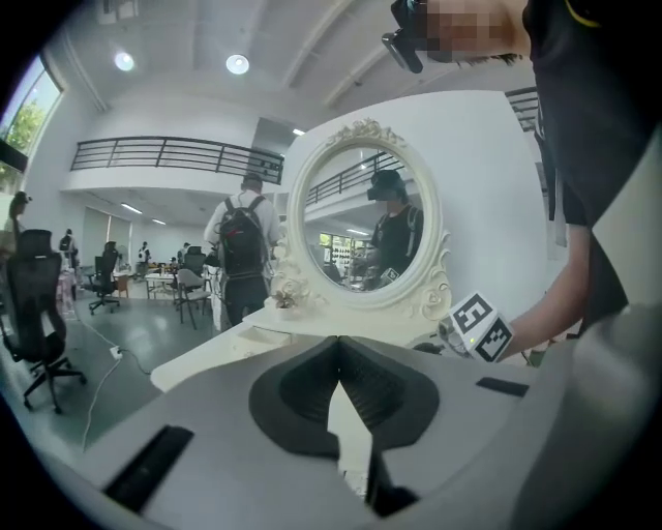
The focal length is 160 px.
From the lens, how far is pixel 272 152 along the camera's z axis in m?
3.525

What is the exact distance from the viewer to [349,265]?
0.586 metres

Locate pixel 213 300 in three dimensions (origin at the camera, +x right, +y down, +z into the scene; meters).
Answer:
(-1.537, 0.484, 1.697)

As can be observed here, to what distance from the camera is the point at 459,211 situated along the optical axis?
23.61 inches

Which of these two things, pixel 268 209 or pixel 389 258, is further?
pixel 268 209

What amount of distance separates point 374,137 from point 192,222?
5176 mm

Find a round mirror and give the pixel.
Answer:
(365, 224)

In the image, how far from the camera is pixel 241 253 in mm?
924

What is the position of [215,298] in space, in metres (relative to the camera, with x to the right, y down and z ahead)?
(-1.495, 0.453, 1.692)

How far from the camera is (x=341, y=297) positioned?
534 millimetres

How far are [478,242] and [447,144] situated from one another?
564 mm

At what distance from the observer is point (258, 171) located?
11.268 feet

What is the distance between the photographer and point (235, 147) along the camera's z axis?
290.2 cm

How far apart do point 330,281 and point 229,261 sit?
742 mm

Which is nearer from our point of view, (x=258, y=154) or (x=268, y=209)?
(x=268, y=209)

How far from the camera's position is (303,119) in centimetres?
359.7

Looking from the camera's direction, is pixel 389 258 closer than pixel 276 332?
No

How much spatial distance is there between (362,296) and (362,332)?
125 millimetres
